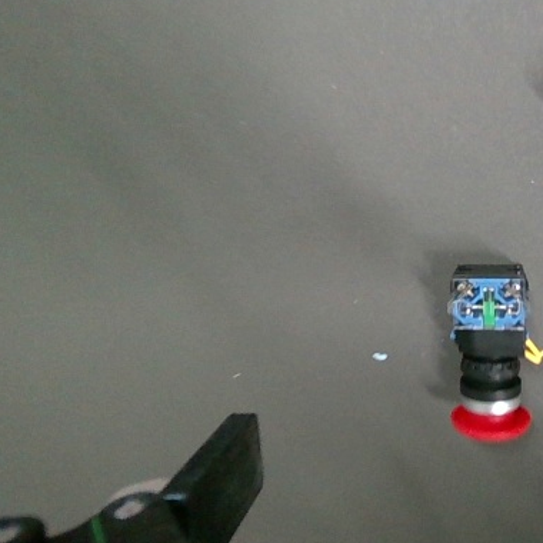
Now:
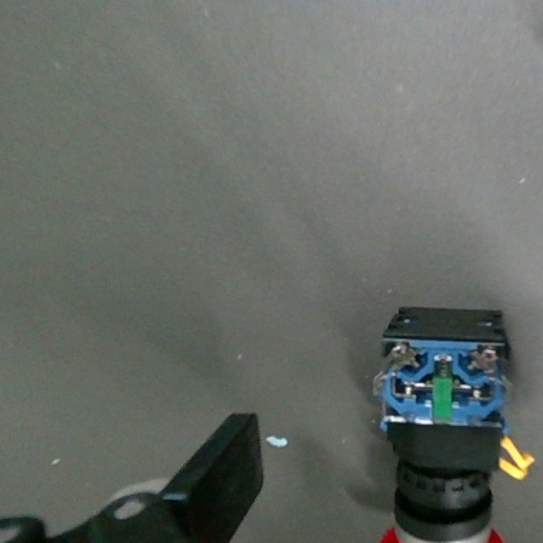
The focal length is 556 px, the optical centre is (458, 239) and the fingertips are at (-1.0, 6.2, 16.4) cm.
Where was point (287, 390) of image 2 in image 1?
[387, 322]
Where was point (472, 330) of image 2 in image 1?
[505, 273]
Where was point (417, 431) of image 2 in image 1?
[474, 334]
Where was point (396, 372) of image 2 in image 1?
[460, 299]
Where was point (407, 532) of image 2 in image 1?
[469, 397]
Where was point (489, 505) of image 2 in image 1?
[519, 381]
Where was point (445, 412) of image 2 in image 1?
[490, 322]
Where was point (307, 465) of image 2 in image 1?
[400, 371]
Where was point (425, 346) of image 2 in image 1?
[477, 282]
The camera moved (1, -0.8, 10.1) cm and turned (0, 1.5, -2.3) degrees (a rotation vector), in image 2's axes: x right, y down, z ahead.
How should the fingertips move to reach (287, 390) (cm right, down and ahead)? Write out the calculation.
In image 1: (387, 322)
Lens distortion: small
Without the rotation = (387, 322) rotated by (0, -1.5, 2.3) degrees = (369, 319)
Parallax in x = 369 - 287 = 82 px
Pixels from centre = 369 - 458 = -89 px
Depth = (focal length * move right - pixels from centre * move ahead) / parallax = (556 * 1 - (-89) * 10.1) / 82 = (556 - (-898.9)) / 82 = 1454.9 / 82 = 17.7 cm
Right of the camera = (x - centre x) * depth / focal length = (287 - 458) * 17.7 / 556 = -5.4 cm
Down from the camera = (y - centre y) * depth / focal length = (390 - 239) * 17.7 / 556 = 4.8 cm
From the fingertips = (right, down, depth) - fingertips = (-5.4, 4.8, 17.7) - (-1.0, 6.2, 16.4) = (-4.4, -1.4, 1.3) cm
Would the fingertips close on that exact spot? maybe
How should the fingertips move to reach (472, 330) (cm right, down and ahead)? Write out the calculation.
In image 1: (505, 273)
Lens distortion: small
Without the rotation = (505, 273) rotated by (0, -1.5, 2.3) degrees = (489, 275)
Parallax in y = 275 - 330 = -55 px
Pixels from centre = 275 - 239 = 36 px
Depth = (focal length * move down - pixels from centre * move ahead) / parallax = (556 * (-0.8) - 36 * 10.1) / (-55) = (-444.8 - 363.6) / (-55) = -808.4 / (-55) = 14.7 cm
Right of the camera = (x - centre x) * depth / focal length = (472 - 458) * 14.7 / 556 = 0.4 cm
Down from the camera = (y - centre y) * depth / focal length = (330 - 239) * 14.7 / 556 = 2.4 cm
From the fingertips = (right, down, depth) - fingertips = (0.4, 2.4, 14.7) - (-1.0, 6.2, 16.4) = (1.4, -3.8, -1.7) cm
Would the fingertips close on that exact spot? no
